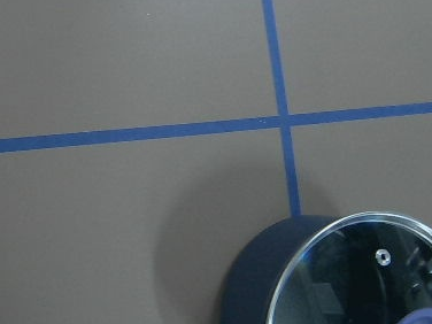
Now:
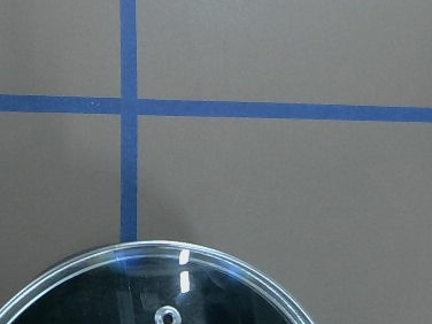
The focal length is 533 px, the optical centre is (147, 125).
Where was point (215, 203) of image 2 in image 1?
[346, 181]
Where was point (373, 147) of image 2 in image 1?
out of view
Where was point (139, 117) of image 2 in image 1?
[291, 128]
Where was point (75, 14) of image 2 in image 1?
[241, 59]
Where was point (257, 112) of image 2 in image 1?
[365, 115]
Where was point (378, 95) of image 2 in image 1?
out of view
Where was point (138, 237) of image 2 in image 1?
[301, 210]
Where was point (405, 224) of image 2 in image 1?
out of view
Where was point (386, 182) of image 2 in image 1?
out of view
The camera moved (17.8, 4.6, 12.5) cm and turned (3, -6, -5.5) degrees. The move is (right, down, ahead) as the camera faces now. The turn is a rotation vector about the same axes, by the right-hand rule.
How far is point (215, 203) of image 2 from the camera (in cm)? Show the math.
In image 1: (346, 181)
Lens distortion: small
Corrected for the turn = (346, 181) rotated by (-3, 6, 5.5) degrees = (406, 235)
Disparity in x = 406 − 215 = 191 px
Pixels from centre = 406 − 147 = 259 px
Depth = (focal length × move right − pixels from centre × move ahead) ÷ disparity = (533 × 17.8 − 259 × 12.5) ÷ 191 = (9487.4 − 3237.5) ÷ 191 = 6249.9 ÷ 191 = 32.7 cm
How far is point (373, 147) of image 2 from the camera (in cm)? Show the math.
In image 1: out of view, so can't triangulate
Depth by eye ≈ 34.9 cm
